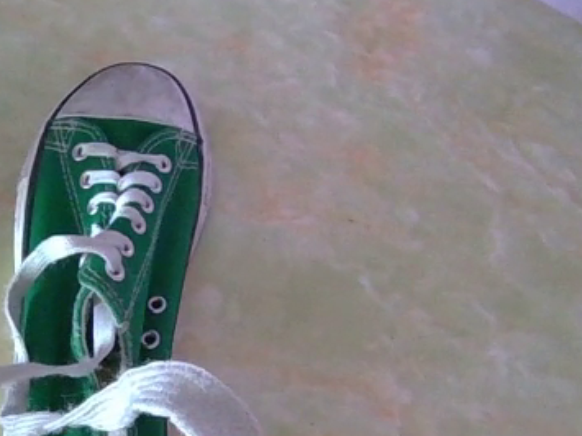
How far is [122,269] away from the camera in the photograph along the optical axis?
0.245 meters

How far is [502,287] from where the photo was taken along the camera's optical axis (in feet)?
1.248

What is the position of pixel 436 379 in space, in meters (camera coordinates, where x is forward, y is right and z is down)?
(0.329, 0.074, 0.083)

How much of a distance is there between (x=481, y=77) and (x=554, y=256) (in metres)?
0.156

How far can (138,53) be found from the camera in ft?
1.344

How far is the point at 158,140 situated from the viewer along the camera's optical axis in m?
0.315

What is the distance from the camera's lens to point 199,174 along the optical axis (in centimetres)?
32.6

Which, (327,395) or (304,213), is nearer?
(327,395)

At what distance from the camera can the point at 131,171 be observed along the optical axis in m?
0.293

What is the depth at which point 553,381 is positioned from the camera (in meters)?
0.351

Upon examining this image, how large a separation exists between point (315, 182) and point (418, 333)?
10.7 cm

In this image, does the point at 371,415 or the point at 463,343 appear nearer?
the point at 371,415

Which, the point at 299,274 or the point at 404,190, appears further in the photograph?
the point at 404,190

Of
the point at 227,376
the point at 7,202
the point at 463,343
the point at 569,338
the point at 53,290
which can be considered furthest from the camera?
the point at 569,338

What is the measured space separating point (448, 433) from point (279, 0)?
0.325m

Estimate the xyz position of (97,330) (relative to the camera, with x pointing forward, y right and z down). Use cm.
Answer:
(23.5, -7.3, 4.3)

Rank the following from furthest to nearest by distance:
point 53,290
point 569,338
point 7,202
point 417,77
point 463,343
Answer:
1. point 417,77
2. point 569,338
3. point 463,343
4. point 7,202
5. point 53,290

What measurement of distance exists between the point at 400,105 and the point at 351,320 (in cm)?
17.9

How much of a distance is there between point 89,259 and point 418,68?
12.59 inches

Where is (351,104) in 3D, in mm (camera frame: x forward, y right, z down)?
(438, 39, -75)

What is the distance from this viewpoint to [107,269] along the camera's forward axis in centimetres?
23.7

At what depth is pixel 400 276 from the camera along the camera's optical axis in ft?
1.192

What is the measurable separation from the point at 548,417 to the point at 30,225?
0.909ft
